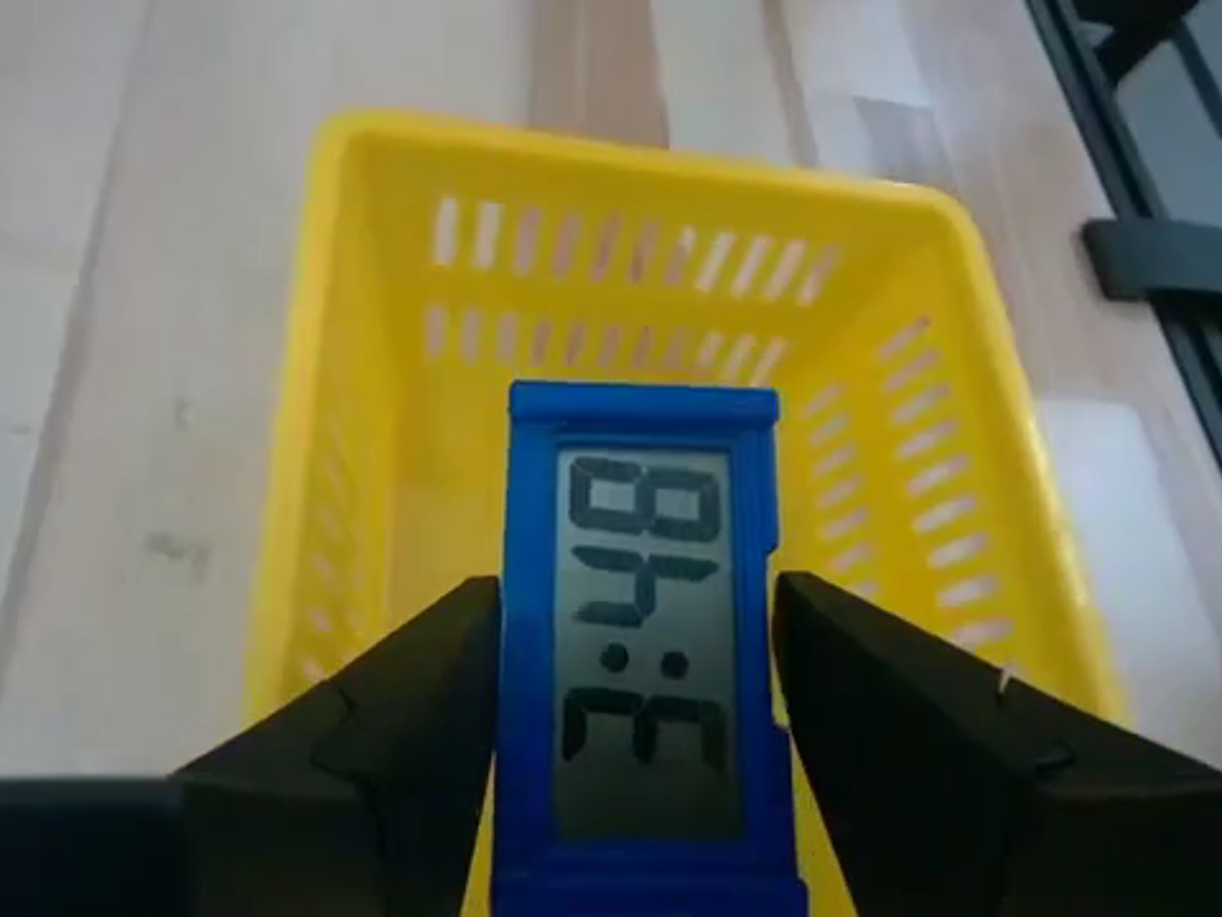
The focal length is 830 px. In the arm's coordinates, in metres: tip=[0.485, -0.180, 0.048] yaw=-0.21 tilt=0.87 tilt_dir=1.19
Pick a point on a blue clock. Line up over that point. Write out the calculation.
Blue clock: at (645, 638)
Going straight down, the gripper lands at: (649, 610)
Error right in the image ≈ -0.004 m
Error up in the image ≈ -0.008 m
Image right, in the arm's axes = (cos(yaw), sin(yaw)) = (cos(-0.21), sin(-0.21)) = (0.978, -0.208)
Image up, in the arm's axes = (-sin(yaw), cos(yaw)) = (0.208, 0.978)
Move = error right × image right + error up × image up = -0.004 × (0.978, -0.208) + (-0.008) × (0.208, 0.978) = (-0.006, -0.007) m
New position = tip + move = (0.485, -0.180) + (-0.006, -0.007) = (0.479, -0.187) m
Distance to move = √((-0.006)² + (-0.007)²) = 0.009 m
Lined up before moving (within 0.02 m)? 0.009 < 0.02, so yes
